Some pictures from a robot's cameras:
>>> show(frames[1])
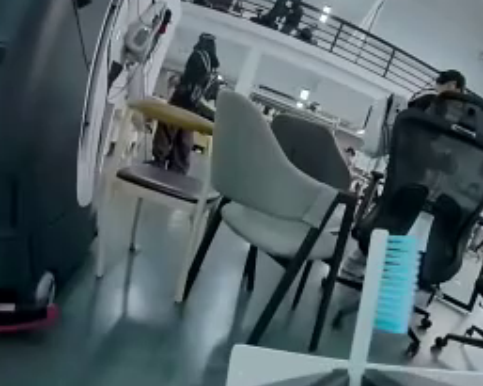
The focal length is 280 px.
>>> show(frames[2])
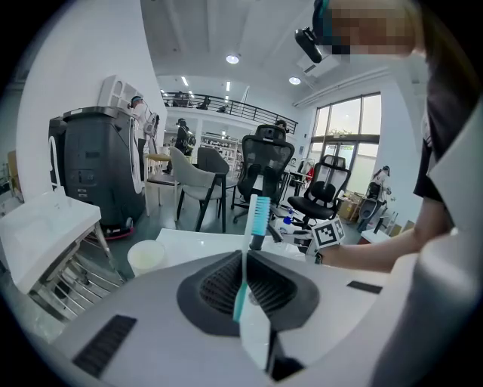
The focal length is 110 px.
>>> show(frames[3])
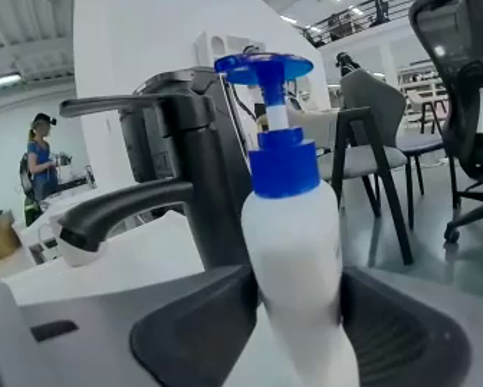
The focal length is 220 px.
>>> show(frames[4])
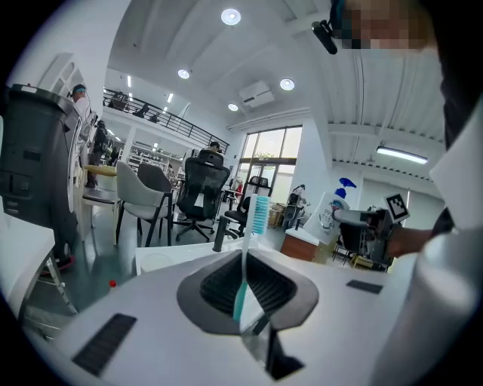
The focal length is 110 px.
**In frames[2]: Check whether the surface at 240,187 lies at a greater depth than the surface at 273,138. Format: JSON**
{"value": true}

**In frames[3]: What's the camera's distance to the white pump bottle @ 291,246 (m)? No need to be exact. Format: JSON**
{"value_m": 0.1}

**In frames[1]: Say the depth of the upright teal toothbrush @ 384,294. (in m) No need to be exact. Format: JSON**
{"value_m": 0.1}

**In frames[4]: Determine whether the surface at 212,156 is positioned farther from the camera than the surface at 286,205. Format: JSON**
{"value": false}

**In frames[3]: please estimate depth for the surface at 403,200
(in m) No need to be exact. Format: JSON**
{"value_m": 1.1}

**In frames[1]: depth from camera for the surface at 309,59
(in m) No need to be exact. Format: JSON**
{"value_m": 5.3}

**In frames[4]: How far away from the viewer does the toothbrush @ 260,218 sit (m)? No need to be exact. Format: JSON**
{"value_m": 0.1}

